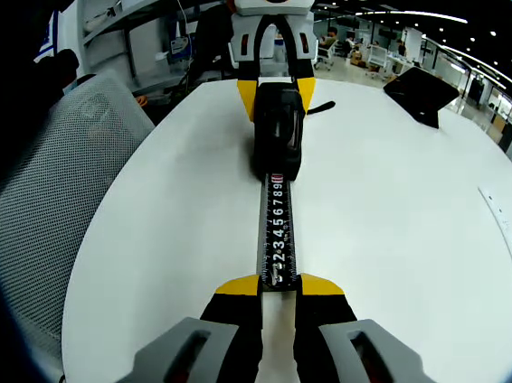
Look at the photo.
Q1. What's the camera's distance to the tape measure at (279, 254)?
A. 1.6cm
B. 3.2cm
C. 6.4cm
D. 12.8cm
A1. D.

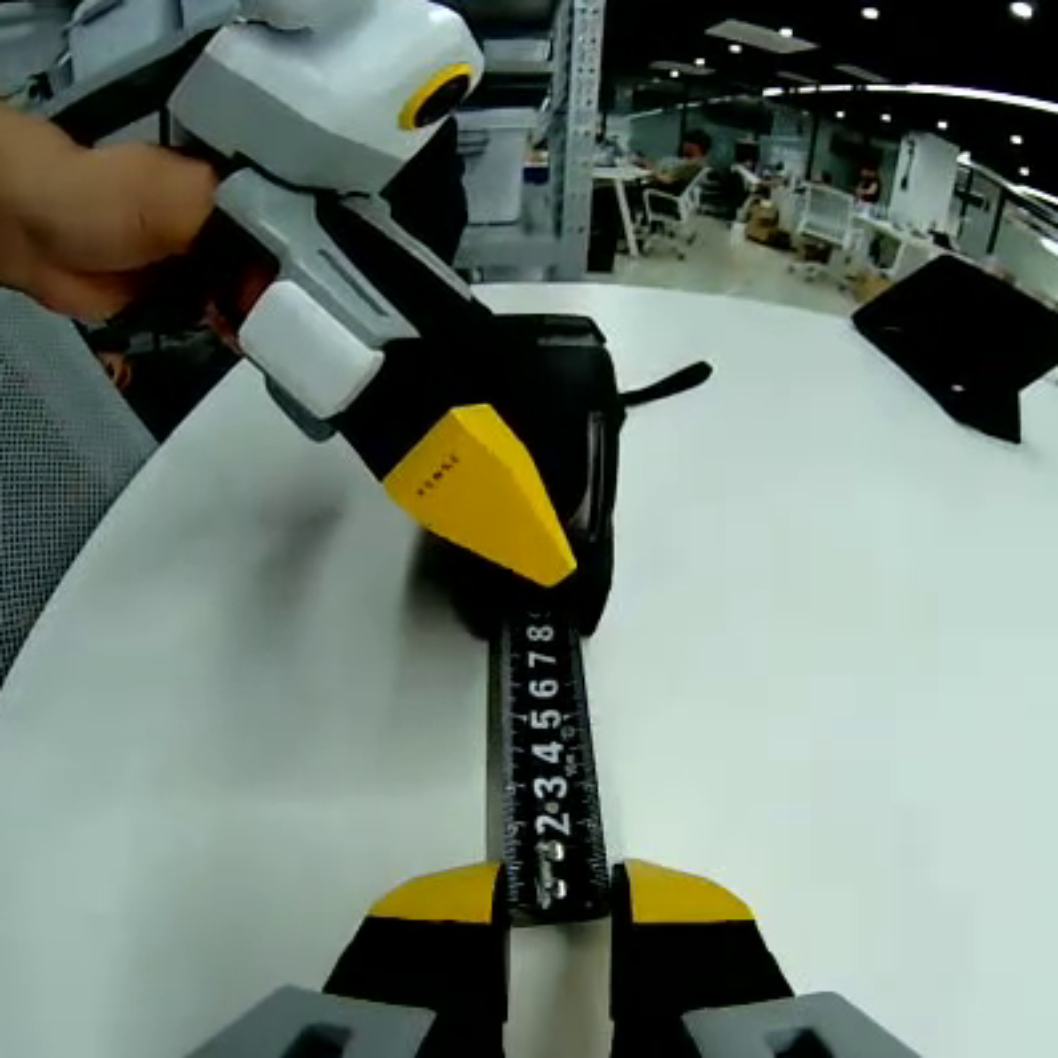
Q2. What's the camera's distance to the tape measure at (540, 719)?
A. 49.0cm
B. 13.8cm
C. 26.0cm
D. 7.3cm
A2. B.

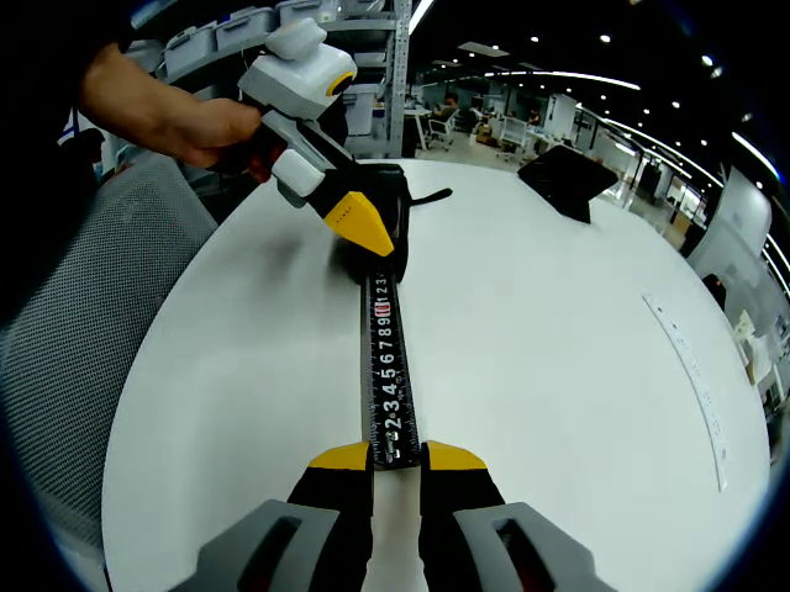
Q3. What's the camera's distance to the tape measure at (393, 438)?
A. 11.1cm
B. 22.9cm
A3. A.

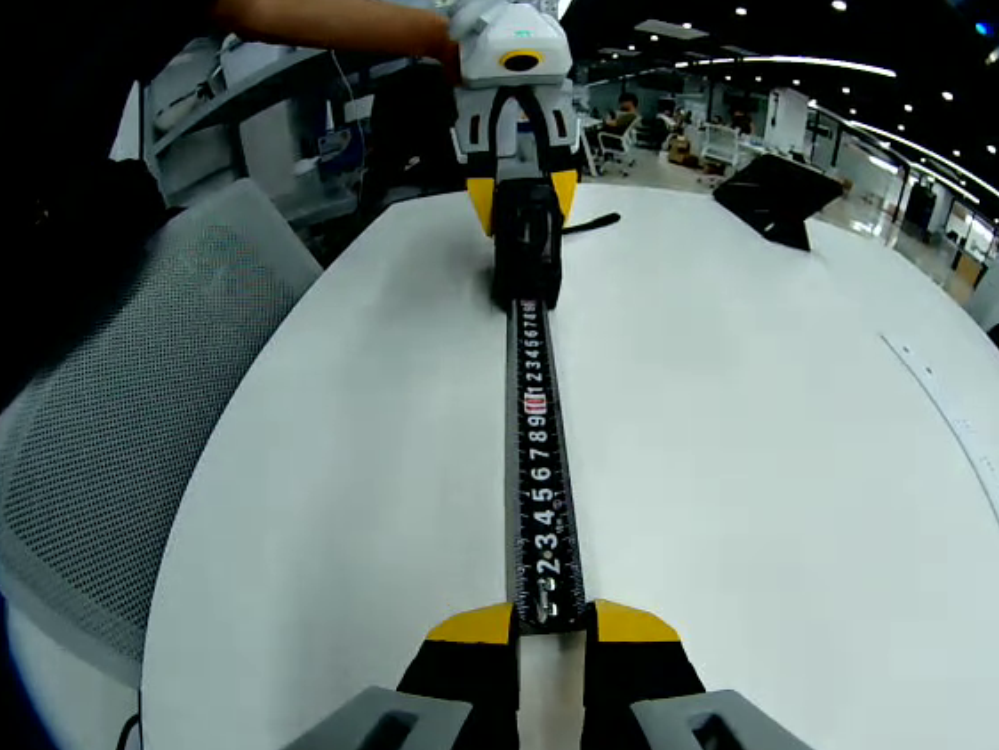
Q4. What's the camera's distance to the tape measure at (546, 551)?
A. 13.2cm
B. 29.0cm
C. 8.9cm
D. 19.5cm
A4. A.

